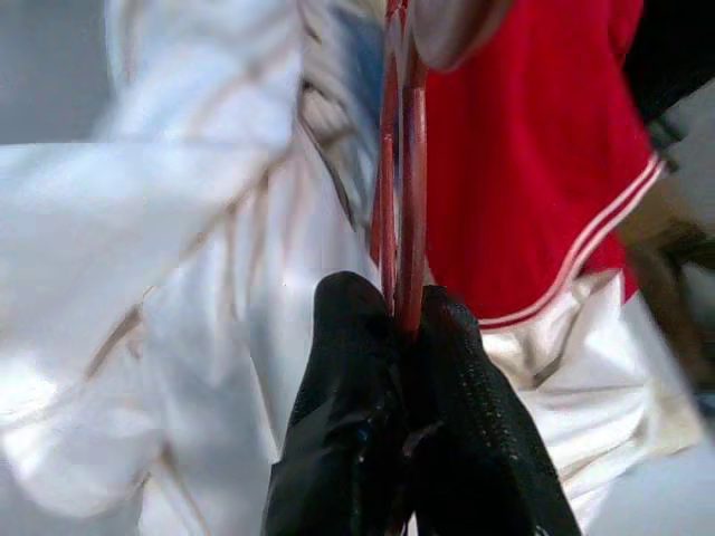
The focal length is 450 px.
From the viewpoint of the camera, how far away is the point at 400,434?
0.205 ft

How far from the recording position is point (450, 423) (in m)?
0.06

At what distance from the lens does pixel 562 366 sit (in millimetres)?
251

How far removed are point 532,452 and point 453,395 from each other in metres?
0.01

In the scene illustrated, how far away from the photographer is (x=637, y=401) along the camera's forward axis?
25.2 cm

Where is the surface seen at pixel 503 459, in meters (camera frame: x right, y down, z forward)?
(0.018, 0.024, 0.056)

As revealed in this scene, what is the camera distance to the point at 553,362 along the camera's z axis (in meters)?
0.25

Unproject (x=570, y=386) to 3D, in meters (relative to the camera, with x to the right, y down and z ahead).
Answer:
(0.115, 0.066, 0.246)

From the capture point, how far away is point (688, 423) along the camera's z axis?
0.925ft

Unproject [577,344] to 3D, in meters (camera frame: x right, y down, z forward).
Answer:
(0.126, 0.046, 0.259)

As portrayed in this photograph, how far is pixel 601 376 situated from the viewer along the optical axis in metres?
0.26

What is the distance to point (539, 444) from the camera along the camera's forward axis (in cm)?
6.1

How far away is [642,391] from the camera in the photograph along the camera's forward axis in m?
0.26
